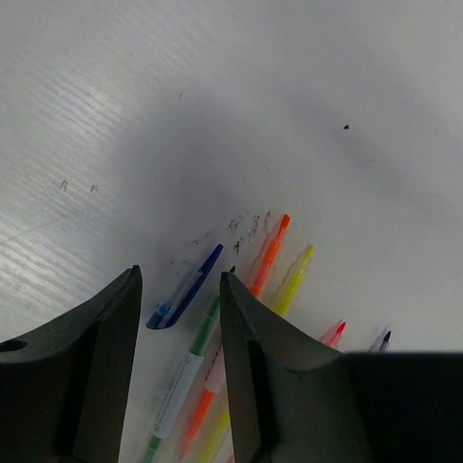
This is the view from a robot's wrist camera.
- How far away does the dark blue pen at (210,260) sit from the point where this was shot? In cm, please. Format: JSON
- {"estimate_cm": 17.7}
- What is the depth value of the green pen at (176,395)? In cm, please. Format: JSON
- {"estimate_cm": 18.9}
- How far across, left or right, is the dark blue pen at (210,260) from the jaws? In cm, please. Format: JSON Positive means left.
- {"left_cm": -1.3}
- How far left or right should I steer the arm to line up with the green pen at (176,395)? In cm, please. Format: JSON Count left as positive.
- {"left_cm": 0.3}
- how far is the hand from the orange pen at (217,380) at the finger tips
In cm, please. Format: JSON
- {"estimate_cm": 7.0}
